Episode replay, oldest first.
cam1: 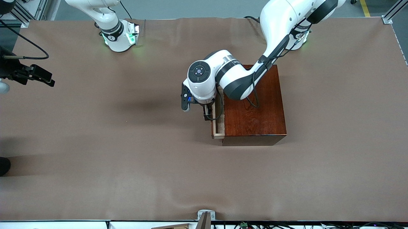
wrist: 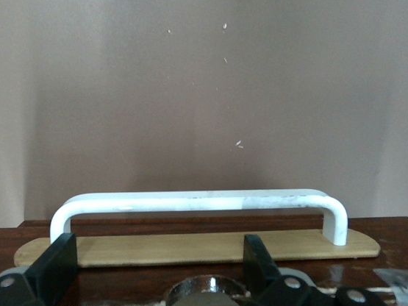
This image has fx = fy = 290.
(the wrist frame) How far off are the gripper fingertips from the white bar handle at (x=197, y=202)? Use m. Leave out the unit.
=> 0.035
